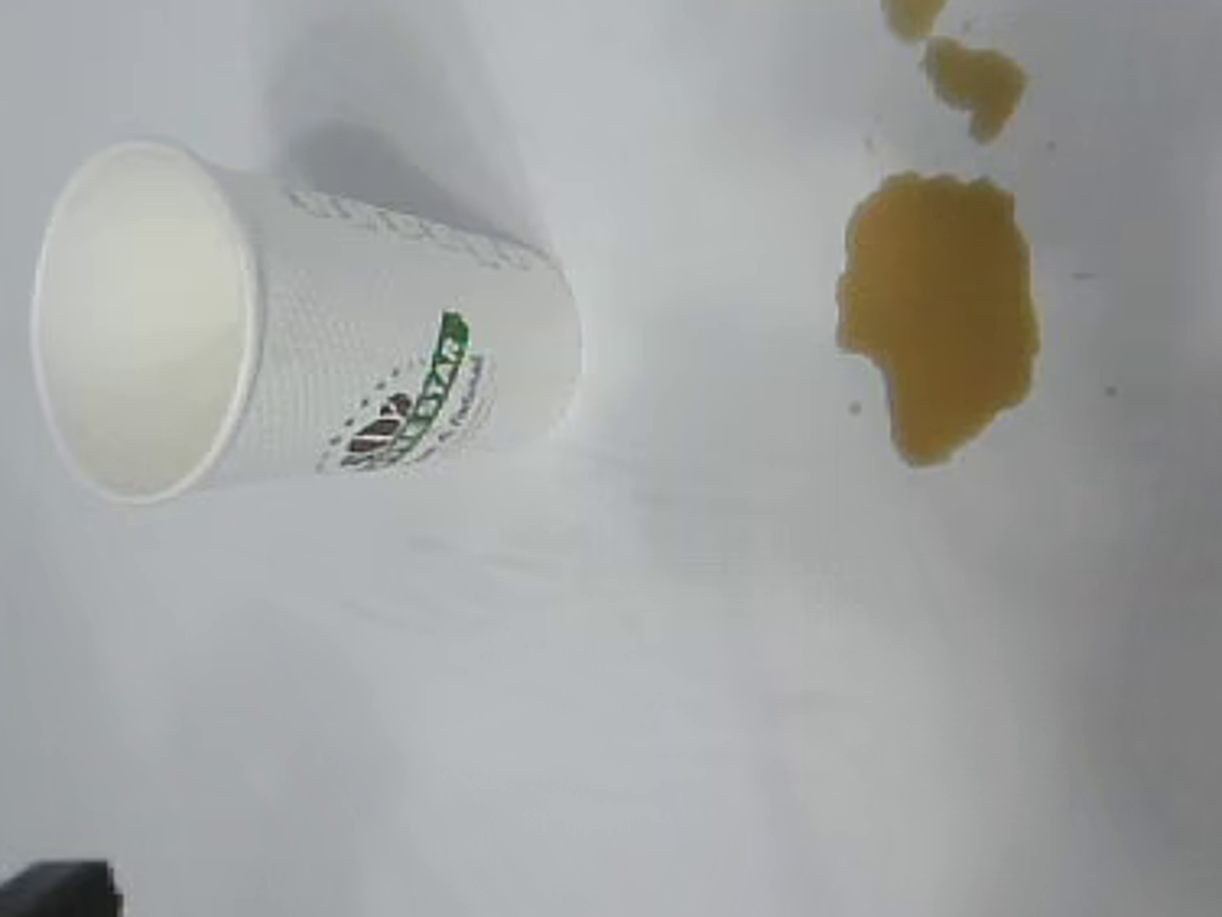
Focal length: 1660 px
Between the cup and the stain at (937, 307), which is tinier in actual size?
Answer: the stain
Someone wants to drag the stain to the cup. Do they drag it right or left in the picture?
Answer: left
